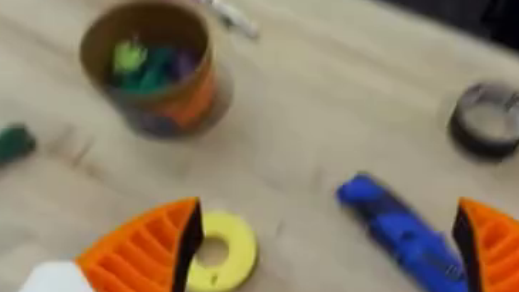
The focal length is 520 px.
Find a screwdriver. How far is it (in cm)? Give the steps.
Location: (407, 242)
Edge pixels: (398, 263), (433, 227)
Size in pixels = sqrt((433 - 398)^2 + (263 - 227)^2) = 50 px
Actual size: about 5.0 cm
Distance from the camera = focal length * actual size / size in pixels = 520 * 5.0 / 50 = 52.0 cm
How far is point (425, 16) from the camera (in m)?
1.755
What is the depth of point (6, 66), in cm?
65.5
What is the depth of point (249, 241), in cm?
53.6
